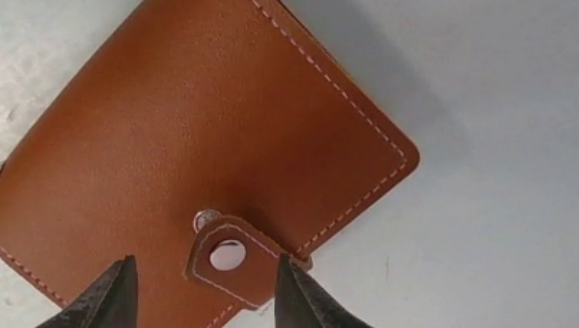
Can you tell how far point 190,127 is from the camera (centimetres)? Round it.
16
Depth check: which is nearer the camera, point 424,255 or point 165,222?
point 165,222
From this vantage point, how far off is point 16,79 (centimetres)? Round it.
17
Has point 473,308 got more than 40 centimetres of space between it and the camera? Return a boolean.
False
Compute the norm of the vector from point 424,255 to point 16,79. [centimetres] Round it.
13
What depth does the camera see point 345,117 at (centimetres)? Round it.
15
